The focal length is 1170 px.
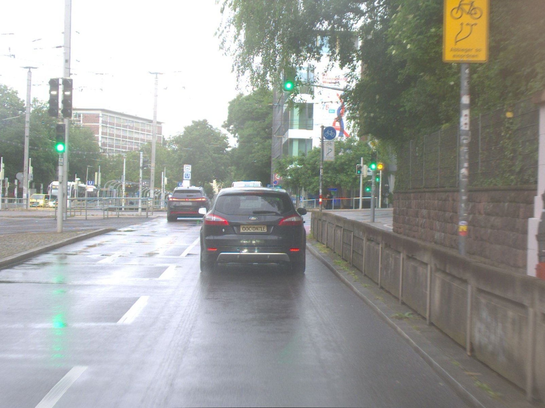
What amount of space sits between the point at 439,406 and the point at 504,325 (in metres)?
0.88

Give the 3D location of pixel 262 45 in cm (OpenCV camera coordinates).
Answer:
(-28, -423, 3125)

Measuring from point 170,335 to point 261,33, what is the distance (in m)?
20.3

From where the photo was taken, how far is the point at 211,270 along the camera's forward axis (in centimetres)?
1890

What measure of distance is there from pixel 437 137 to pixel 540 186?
38.0 feet

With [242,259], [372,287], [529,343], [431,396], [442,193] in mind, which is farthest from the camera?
[442,193]

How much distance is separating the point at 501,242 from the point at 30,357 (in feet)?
35.1

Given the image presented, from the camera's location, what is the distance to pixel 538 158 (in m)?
17.0

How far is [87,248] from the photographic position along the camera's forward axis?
28.3 m

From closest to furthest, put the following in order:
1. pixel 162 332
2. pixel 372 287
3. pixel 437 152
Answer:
1. pixel 162 332
2. pixel 372 287
3. pixel 437 152

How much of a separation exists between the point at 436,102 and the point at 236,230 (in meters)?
10.1

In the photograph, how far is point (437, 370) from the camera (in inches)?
380

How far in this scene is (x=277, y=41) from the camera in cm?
3115

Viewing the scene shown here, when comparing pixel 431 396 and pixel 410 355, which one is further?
pixel 410 355

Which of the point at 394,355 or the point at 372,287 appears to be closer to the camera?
the point at 394,355

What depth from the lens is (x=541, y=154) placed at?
662 inches

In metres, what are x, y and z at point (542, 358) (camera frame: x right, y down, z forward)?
(1.74, 0.99, 7.51)

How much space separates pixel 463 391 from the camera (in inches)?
338

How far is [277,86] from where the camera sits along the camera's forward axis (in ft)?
105

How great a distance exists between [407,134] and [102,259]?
1206cm

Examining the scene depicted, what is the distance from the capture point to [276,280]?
19.2 metres

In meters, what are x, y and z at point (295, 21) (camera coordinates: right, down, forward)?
(0.62, -4.93, 31.69)

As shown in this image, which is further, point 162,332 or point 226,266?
point 226,266
